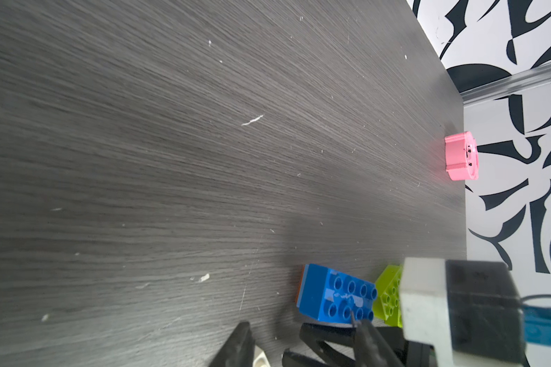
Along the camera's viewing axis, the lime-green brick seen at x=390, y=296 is 28.8 cm out.
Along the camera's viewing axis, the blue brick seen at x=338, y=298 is 17.4 cm out.
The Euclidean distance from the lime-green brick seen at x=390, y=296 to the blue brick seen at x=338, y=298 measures 14.7 cm.
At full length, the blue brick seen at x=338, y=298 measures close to 6.5 cm.
